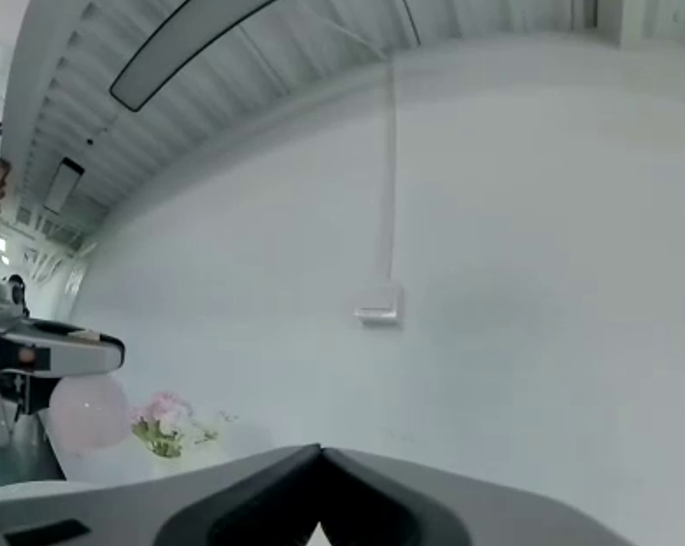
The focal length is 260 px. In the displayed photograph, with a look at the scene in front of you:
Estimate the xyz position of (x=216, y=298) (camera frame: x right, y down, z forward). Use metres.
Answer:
(-0.434, 0.079, 0.844)

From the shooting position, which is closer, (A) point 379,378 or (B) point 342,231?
(A) point 379,378

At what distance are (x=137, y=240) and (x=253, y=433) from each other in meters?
1.604

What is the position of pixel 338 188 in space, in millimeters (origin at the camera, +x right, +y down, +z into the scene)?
(-9, -264, 817)

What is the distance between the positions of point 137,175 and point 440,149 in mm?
2585

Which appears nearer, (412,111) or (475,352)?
(475,352)

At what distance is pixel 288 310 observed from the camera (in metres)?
0.688

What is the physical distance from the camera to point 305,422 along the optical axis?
52.8cm

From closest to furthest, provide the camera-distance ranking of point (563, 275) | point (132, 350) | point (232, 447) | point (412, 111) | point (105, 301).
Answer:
point (563, 275) < point (232, 447) < point (412, 111) < point (132, 350) < point (105, 301)

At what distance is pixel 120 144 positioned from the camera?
167.6cm

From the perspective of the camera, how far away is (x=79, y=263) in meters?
2.439

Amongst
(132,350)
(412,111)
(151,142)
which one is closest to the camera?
(412,111)

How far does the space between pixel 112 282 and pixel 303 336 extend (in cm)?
169.6

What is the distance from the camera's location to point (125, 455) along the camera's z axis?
727 mm

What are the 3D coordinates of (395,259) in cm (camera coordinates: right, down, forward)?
(12.4, -3.2, 62.4)

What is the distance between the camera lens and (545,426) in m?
0.353

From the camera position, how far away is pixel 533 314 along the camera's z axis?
0.449m

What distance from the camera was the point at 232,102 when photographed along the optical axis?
1.458 meters

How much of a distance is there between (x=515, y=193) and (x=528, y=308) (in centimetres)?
28.7

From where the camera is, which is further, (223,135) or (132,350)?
(223,135)

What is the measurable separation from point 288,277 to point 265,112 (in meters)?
1.160

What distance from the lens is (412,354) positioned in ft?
1.674

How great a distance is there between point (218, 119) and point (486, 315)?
75.11 inches
